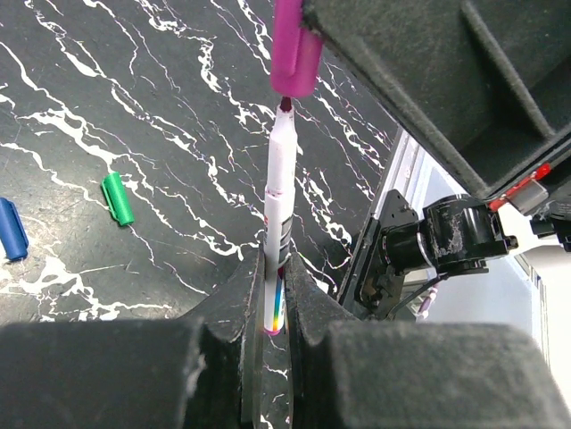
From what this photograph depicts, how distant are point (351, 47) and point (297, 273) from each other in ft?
0.237

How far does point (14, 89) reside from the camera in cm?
25.6

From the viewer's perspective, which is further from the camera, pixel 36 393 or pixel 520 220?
pixel 520 220

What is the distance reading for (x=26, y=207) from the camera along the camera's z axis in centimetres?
24.0

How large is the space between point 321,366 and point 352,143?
0.487 metres

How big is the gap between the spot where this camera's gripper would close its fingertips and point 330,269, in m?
0.267

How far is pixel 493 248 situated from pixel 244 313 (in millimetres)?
353

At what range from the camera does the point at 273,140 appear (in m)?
0.099

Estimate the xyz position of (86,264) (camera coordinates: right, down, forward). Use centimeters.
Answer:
(-14.1, 3.5, 25.3)

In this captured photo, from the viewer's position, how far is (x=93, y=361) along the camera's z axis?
3.2 centimetres

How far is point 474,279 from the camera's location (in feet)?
2.060

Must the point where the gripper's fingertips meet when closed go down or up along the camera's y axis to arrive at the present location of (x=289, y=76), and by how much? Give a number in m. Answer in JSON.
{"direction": "up", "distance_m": 0.049}

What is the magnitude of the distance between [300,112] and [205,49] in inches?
5.40

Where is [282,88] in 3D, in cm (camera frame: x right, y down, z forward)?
(0.1, -2.9, 8.0)

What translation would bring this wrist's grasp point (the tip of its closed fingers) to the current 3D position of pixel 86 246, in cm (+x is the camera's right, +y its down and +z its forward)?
(-14.1, 0.3, 10.7)

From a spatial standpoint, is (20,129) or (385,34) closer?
(385,34)

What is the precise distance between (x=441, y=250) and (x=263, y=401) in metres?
0.242

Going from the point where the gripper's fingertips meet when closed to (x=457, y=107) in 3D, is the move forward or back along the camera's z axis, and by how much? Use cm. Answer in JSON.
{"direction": "back", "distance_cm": 5.6}

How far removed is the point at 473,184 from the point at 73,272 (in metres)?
0.255

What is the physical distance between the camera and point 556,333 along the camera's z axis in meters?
0.808

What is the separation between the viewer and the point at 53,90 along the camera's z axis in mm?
273

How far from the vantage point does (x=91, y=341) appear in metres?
0.033

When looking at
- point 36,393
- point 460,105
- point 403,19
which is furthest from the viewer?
point 460,105

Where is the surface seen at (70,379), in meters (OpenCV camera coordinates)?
(-0.019, 0.015, 0.031)

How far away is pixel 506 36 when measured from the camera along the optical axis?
0.083 meters

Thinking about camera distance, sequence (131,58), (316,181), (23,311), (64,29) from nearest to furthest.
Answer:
(23,311), (64,29), (131,58), (316,181)
